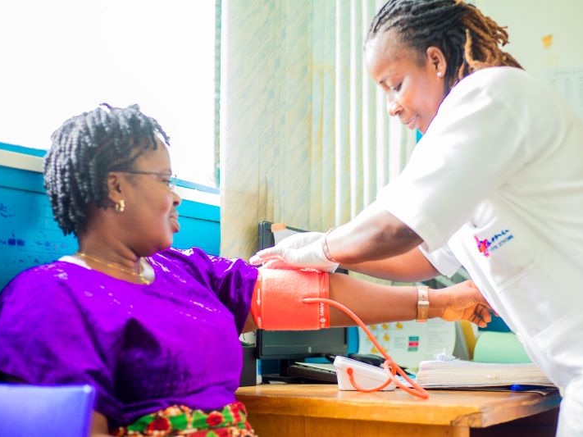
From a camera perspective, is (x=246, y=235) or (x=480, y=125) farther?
(x=246, y=235)

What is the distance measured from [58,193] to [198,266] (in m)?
0.33

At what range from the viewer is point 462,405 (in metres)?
1.21

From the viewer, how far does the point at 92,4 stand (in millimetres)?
2012

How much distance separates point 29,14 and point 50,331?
1091 mm

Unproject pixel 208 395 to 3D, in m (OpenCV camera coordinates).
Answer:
(-0.14, 0.30, 1.24)

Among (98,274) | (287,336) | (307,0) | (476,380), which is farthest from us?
(307,0)

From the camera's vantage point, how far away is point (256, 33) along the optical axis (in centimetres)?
215

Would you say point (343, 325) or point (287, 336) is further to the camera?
point (287, 336)

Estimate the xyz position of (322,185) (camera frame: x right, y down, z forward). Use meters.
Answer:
(0.10, -0.11, 2.43)

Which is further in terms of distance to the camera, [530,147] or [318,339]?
[318,339]

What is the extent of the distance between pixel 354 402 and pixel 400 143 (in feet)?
4.70

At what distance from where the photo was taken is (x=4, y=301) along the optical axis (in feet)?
3.86

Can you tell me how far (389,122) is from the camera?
259 cm

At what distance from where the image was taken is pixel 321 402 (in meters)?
1.36

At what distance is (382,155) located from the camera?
2.54 metres

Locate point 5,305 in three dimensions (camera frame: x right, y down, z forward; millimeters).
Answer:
(-453, 138, 1155)

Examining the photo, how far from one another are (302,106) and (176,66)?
0.42 meters

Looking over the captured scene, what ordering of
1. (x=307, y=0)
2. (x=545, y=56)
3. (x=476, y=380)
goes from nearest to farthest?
(x=476, y=380) < (x=307, y=0) < (x=545, y=56)

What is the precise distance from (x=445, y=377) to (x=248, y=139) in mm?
895

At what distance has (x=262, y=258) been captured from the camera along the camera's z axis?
1.60 m

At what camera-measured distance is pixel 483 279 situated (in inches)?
56.6

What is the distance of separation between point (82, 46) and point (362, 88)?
3.29ft
